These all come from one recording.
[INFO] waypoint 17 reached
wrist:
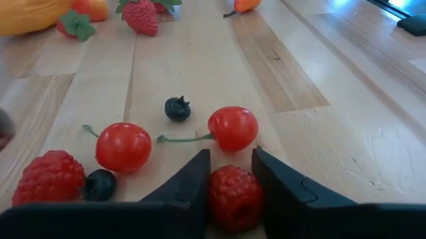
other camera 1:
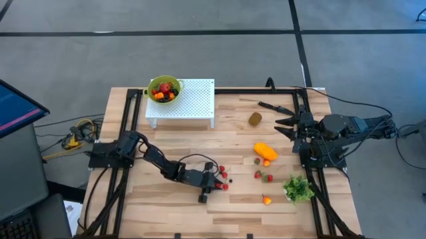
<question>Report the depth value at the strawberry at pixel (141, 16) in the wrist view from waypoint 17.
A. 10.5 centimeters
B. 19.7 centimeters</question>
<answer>B.</answer>
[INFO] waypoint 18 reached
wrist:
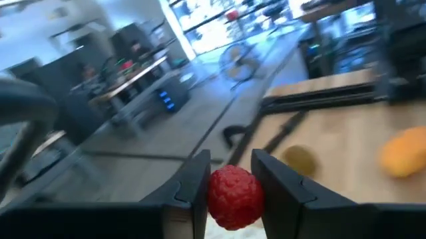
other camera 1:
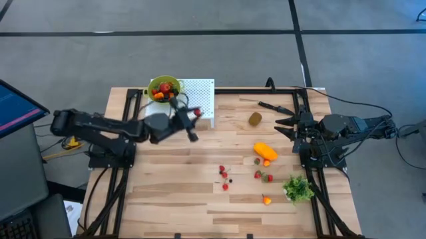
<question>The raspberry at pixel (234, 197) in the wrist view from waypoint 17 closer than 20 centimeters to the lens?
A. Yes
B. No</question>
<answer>A.</answer>
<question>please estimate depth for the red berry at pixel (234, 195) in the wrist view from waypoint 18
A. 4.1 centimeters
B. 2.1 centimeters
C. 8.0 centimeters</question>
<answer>C.</answer>
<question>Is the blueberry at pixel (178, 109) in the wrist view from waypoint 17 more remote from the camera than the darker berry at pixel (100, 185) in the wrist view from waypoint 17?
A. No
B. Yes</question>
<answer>B.</answer>
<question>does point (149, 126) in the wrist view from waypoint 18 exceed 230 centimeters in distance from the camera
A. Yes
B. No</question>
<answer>A.</answer>
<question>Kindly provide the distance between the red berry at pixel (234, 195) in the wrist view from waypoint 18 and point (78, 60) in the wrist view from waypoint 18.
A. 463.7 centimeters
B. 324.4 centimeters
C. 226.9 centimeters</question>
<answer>A.</answer>
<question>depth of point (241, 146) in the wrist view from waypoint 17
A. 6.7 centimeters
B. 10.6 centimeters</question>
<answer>B.</answer>
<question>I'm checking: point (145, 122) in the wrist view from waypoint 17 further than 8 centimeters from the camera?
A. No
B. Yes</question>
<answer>B.</answer>
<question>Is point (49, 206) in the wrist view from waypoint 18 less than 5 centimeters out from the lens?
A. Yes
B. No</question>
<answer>A.</answer>
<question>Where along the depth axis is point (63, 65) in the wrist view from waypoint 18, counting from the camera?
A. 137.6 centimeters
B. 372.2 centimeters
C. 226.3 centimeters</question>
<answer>B.</answer>
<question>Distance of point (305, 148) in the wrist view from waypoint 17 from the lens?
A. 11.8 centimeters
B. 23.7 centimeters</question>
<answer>A.</answer>
